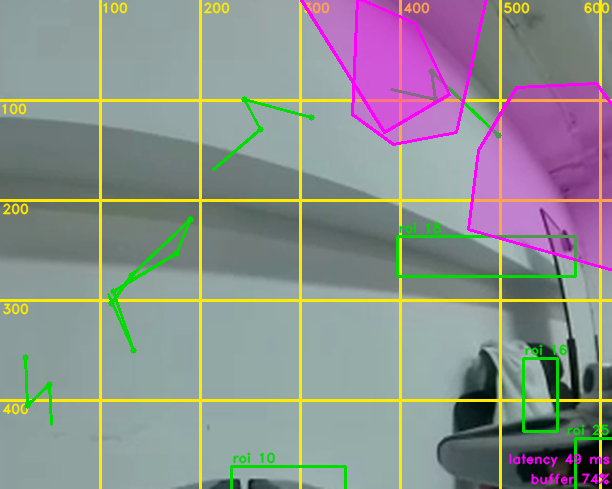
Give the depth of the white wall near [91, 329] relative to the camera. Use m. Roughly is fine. Approx. 0.39 metres.
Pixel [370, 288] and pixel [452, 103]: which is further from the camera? Pixel [452, 103].
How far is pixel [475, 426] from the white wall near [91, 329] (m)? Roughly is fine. Approx. 1.08 metres.
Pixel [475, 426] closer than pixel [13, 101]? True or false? False.
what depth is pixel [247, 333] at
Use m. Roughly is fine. Approx. 0.56 metres.
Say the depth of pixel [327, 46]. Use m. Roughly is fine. Approx. 0.87 metres.
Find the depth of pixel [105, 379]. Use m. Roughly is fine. Approx. 0.37 metres.
